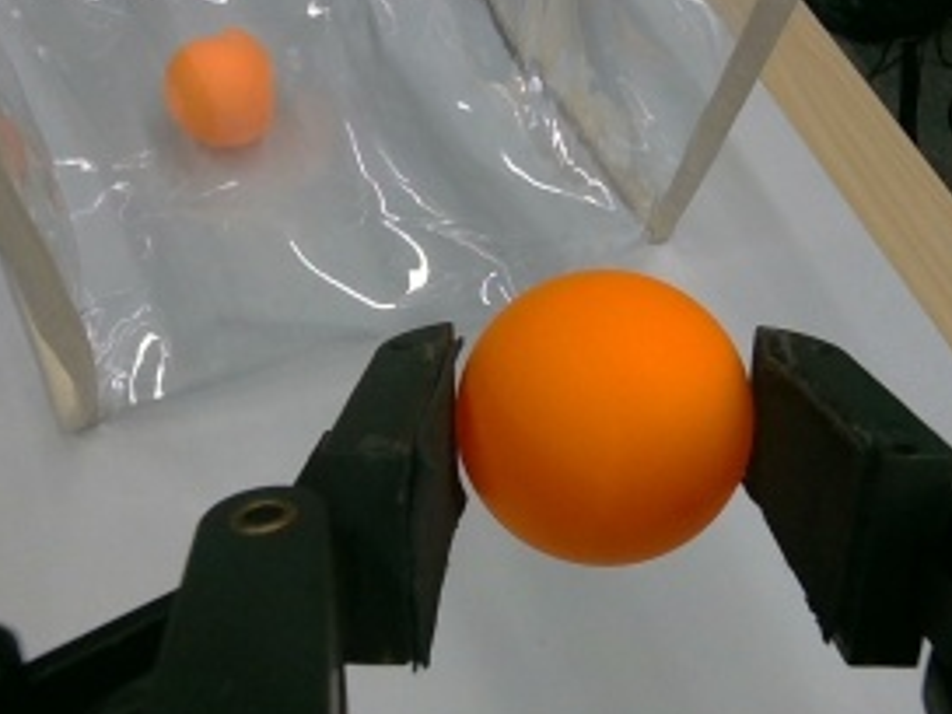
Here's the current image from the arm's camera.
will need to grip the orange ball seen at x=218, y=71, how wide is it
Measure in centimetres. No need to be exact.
Approximately 4 cm.
